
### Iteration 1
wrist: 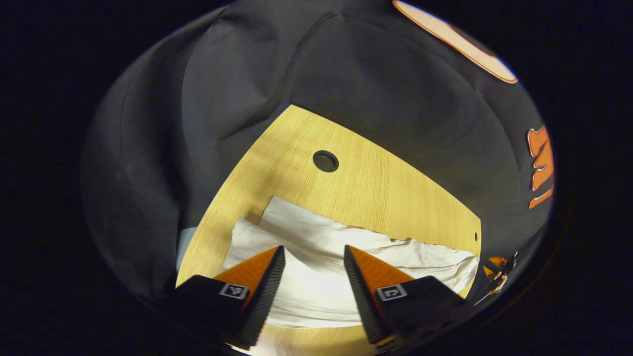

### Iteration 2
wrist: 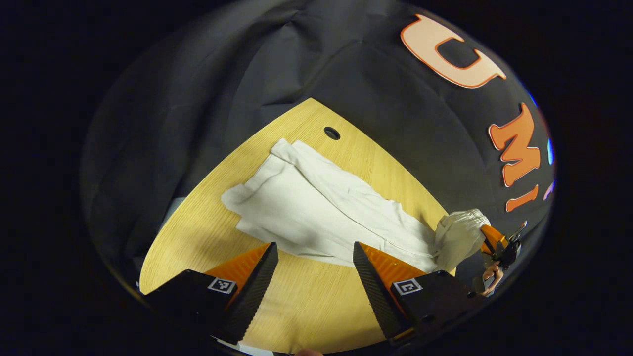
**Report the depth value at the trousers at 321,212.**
around 31.1cm

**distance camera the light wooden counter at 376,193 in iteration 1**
around 34.0cm

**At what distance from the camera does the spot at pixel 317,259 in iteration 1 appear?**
around 21.6cm

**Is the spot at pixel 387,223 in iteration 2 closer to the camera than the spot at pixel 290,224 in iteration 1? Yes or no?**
no

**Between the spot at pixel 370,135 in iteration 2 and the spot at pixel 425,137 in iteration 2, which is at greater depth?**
the spot at pixel 370,135 in iteration 2

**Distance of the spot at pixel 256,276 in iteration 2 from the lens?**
around 8.0cm

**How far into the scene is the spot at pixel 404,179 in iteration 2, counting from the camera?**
around 56.5cm

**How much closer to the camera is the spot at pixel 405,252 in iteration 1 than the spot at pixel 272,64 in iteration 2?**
4.6cm

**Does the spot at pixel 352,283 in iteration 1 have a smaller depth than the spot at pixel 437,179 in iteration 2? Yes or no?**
yes

